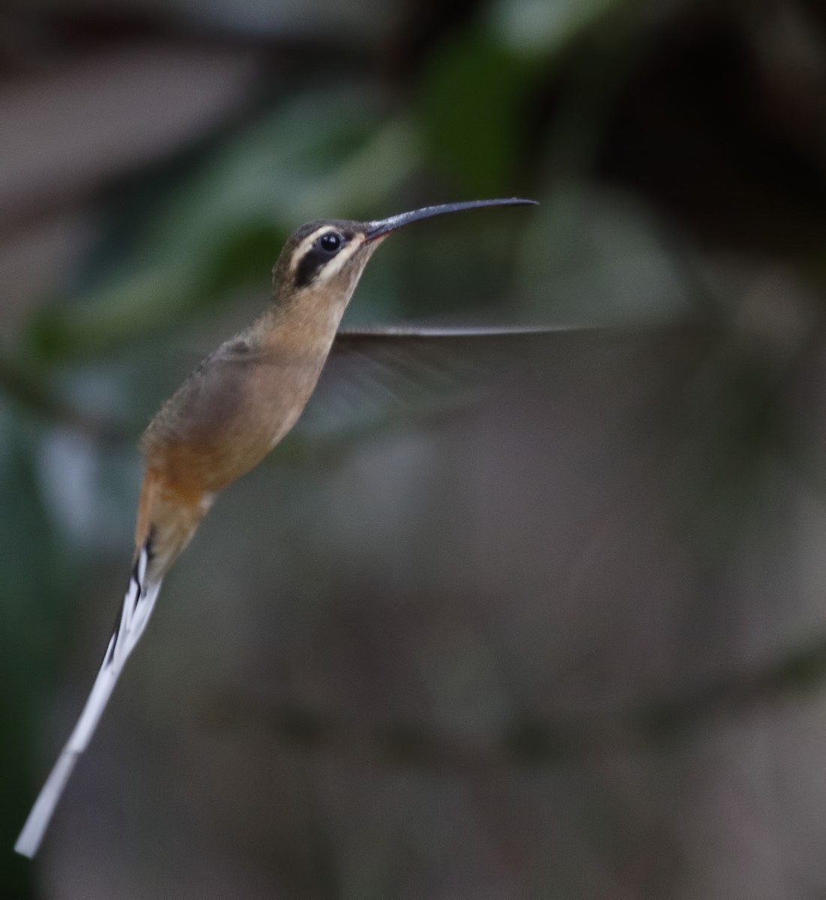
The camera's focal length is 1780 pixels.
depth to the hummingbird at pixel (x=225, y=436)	32.9 cm
